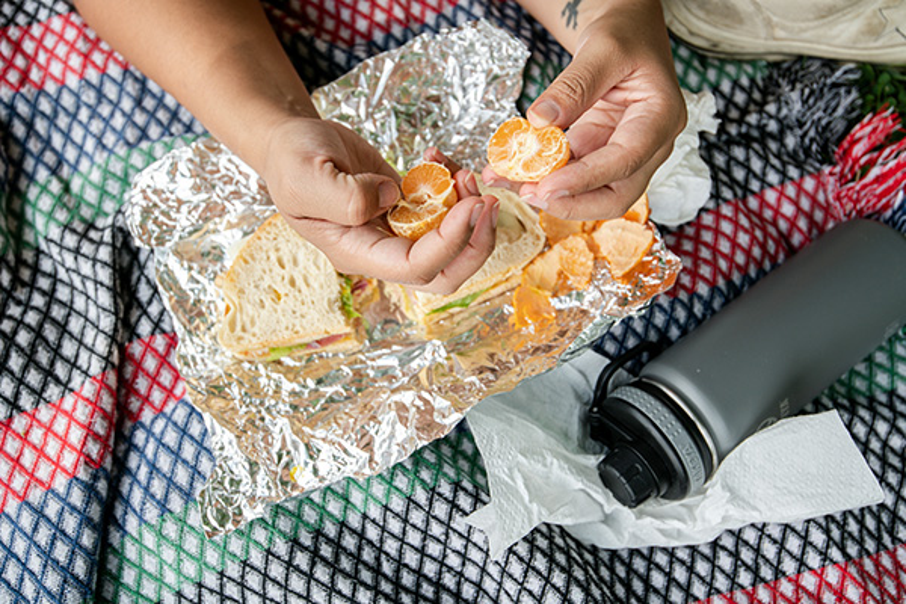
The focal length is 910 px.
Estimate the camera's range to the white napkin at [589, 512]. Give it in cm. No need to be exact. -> 59 centimeters.
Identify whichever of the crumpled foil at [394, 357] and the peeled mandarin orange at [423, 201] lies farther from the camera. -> The crumpled foil.
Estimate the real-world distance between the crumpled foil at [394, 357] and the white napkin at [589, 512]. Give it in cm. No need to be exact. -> 16 centimeters.
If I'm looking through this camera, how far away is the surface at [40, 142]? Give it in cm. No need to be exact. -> 69 centimeters.
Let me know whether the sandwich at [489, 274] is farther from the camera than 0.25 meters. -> Yep.
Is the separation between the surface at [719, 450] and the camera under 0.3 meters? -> Nope.
